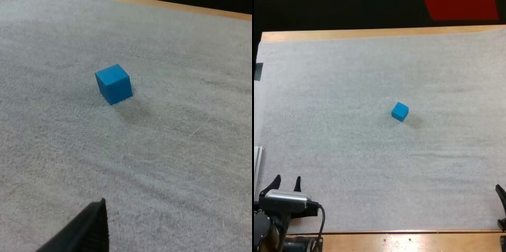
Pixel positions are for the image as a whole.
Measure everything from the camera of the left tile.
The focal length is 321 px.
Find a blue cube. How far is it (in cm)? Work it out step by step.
Location: (114, 83)
Edge pixels: (108, 67), (121, 100)
Span in pixels = √((121 − 108)² + (100 − 67)²) = 35 px
True span ≈ 5.5 cm
Depth = focal length × true span / span in pixels = 321 × 5.5 / 35 = 50.4 cm
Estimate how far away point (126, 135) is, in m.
0.448
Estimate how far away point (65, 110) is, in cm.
49.2
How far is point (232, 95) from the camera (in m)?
0.499
